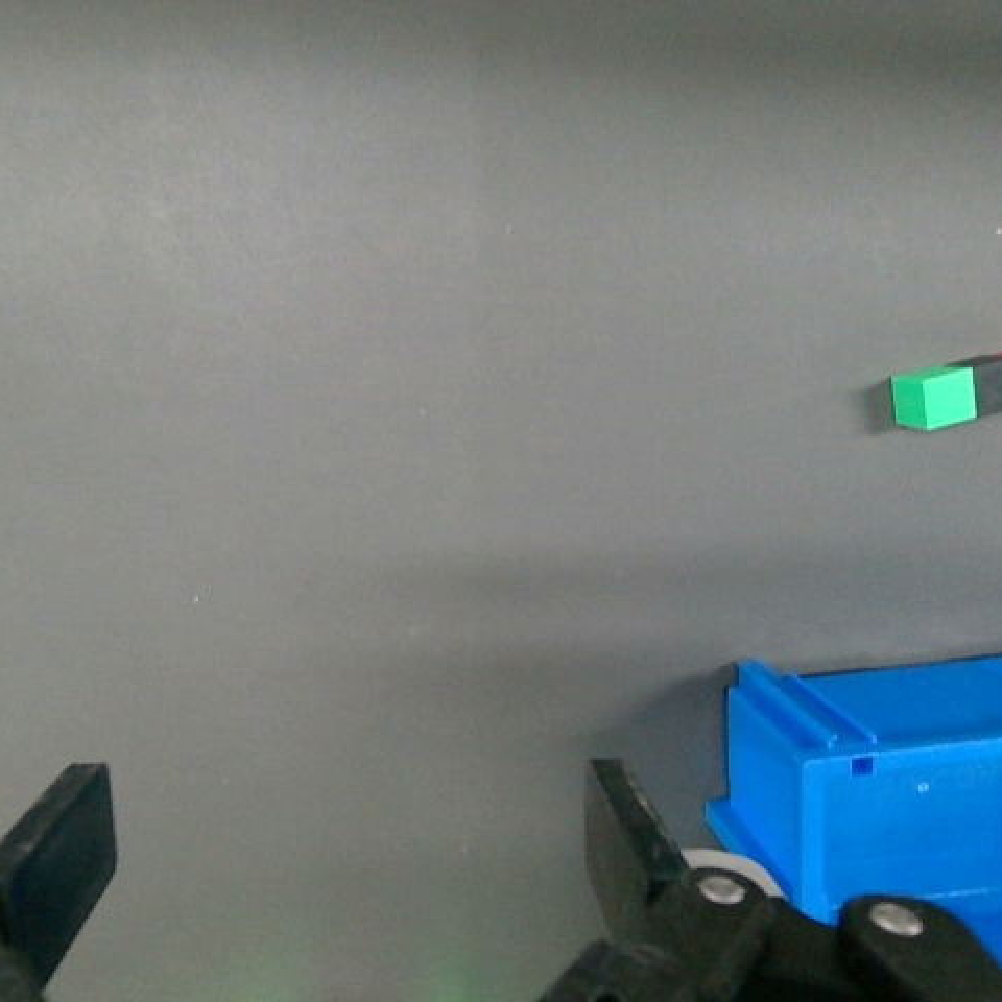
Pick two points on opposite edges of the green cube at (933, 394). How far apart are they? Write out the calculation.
Real size: about 4.0 cm
Opposite edges: (931, 367), (937, 425)
Size in the image = sqrt((937 - 931)^2 + (425 - 367)^2) = 58 px
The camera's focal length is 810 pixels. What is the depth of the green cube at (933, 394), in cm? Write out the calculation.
Distance = focal length * real size / size in the image = 810 * 4.0 / 58 = 55.9 cm
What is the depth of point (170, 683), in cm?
59.9
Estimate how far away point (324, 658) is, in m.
0.599
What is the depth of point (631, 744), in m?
0.621
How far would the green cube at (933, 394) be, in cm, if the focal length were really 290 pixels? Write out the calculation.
Distance = focal length * real size / size in the image = 290 * 4.0 / 58 = 20.0 cm
